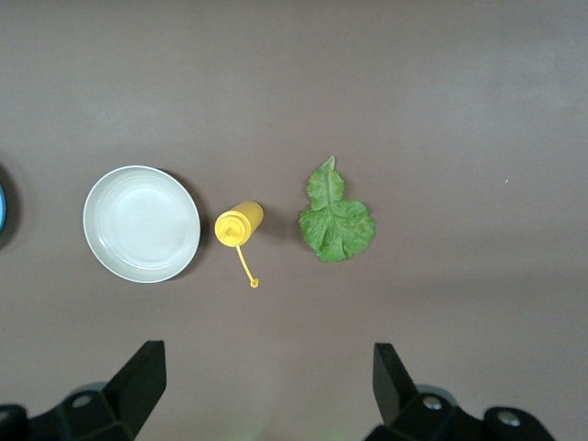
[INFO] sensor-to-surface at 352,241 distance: 58.2 cm
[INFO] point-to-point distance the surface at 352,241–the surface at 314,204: 8.6 cm
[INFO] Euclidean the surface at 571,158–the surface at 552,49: 16.9 cm
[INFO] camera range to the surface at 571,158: 55.7 cm
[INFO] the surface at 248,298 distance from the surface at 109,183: 30.1 cm
